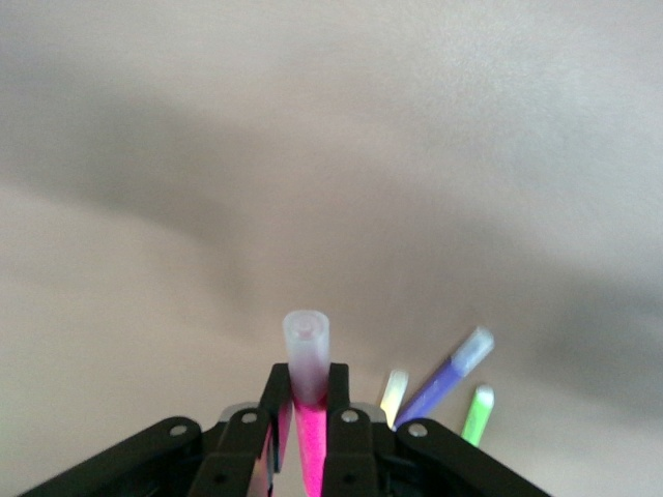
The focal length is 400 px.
**Question:** Straight-line distance, the point at (x=495, y=52) to the pink marker located at (x=312, y=440)?
**Answer:** 200 millimeters or so.

**Question:** Straight-line distance, the point at (x=407, y=204) to the point at (x=460, y=422)?
**Answer:** 241 millimeters or so.

**Question:** Straight-line distance, the point at (x=495, y=236) to the point at (x=615, y=476)?
**Answer:** 393 millimeters or so.

**Question:** Straight-line distance, the point at (x=277, y=174) to the point at (x=384, y=221)?
**Answer:** 71 millimeters or so.

**Question:** The pink marker located at (x=312, y=440) nearer to the lens than the point at (x=384, y=221)?
**Answer:** Yes

**Question:** How far off is the point at (x=277, y=174) from whoever took this picture?
**Answer:** Looks like 228 millimeters.

**Question:** Distance of the point at (x=495, y=236) from the lens?
**Answer:** The point at (x=495, y=236) sits about 259 millimeters away.

**Question:** How far away does the point at (x=407, y=204) sit from the point where this was shot?
**Answer:** The camera is 243 millimeters from the point at (x=407, y=204).

